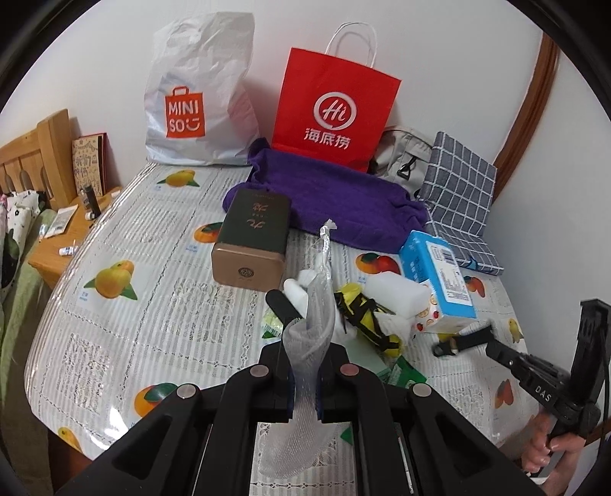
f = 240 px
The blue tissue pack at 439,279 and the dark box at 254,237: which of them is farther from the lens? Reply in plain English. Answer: The blue tissue pack lies farther out.
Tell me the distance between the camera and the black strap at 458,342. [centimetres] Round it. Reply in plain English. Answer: It's 23 centimeters away.
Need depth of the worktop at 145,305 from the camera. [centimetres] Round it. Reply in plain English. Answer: Approximately 23 centimeters.
